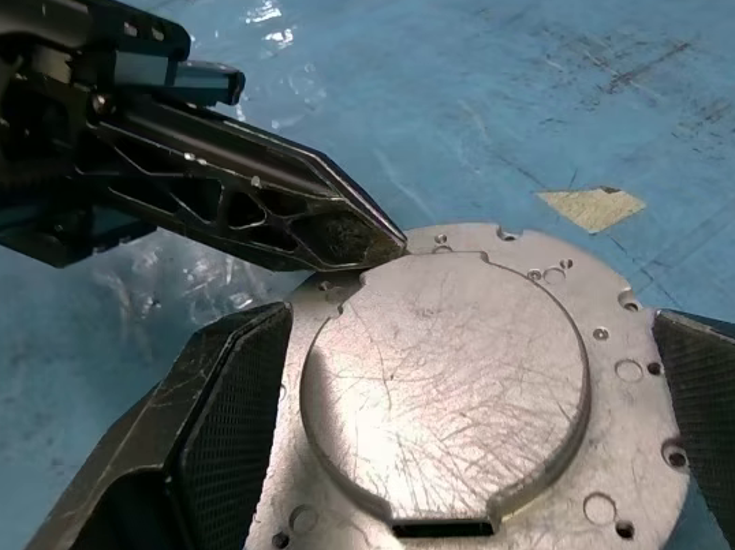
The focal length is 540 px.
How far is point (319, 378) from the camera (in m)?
0.104
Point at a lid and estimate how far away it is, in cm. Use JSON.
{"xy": [448, 384], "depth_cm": 9.9}
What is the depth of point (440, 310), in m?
0.111
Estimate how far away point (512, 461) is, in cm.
8.7
